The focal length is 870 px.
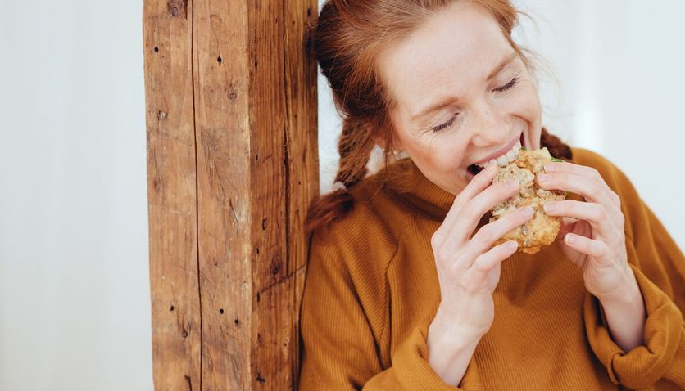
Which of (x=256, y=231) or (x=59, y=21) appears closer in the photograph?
(x=256, y=231)

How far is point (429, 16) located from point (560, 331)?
51cm

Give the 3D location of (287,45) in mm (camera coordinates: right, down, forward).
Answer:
(-78, -212, 1232)

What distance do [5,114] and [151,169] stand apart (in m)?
2.39

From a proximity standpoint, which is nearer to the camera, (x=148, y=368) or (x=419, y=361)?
(x=419, y=361)

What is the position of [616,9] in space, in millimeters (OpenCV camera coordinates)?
(872, -593, 2737)

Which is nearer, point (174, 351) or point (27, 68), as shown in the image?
point (174, 351)

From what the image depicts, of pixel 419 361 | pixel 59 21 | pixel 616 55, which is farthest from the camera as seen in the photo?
pixel 59 21

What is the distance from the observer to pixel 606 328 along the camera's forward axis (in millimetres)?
1292

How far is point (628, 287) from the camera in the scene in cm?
122

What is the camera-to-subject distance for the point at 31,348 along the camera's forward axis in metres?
3.47

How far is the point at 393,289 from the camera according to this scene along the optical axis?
1304 mm

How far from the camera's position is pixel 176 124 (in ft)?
3.94

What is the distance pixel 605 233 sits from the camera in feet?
3.79

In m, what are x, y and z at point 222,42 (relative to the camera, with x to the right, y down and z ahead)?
(-0.16, -0.20, 1.15)

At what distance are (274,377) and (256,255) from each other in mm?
192

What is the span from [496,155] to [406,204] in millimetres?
218

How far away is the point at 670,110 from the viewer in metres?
2.26

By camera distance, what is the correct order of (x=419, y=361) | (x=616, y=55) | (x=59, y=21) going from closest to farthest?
(x=419, y=361), (x=616, y=55), (x=59, y=21)

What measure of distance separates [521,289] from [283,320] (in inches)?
14.5

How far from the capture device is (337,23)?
128 centimetres

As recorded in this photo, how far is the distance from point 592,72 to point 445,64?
5.69 feet

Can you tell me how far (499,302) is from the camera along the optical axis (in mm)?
1309
